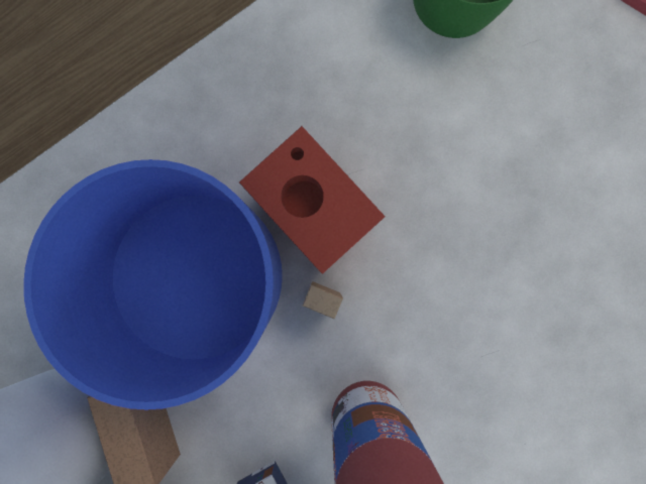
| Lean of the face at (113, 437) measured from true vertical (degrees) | 90 |
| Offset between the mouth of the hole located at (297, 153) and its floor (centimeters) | 1.2 |
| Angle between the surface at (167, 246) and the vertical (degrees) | 90 |
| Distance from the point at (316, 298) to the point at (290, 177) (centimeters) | 8.8 |
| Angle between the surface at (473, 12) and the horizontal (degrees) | 88 |
